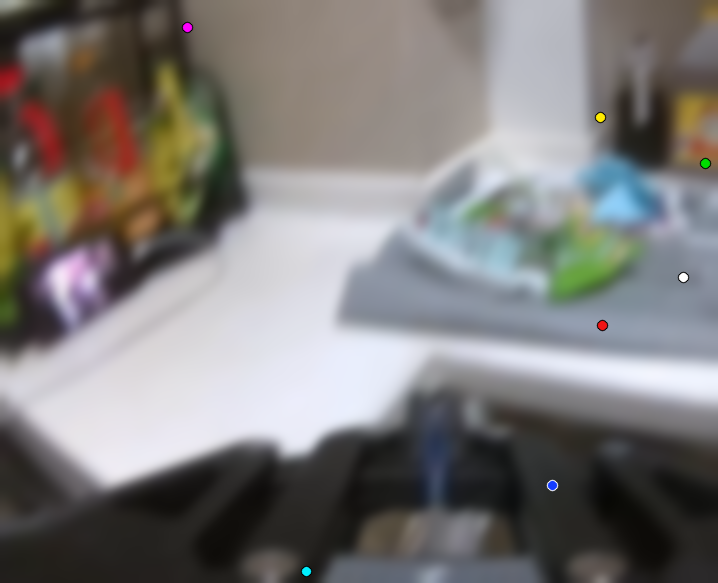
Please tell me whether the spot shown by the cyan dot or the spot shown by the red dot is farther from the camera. The spot shown by the red dot.
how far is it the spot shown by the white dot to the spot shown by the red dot 0.121m.
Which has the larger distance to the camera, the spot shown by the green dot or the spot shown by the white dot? The spot shown by the green dot.
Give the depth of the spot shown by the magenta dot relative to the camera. 0.736m.
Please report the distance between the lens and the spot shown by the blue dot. 0.079m.
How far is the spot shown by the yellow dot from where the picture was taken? 0.767m.
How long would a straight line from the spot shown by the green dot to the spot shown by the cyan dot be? 0.812m.
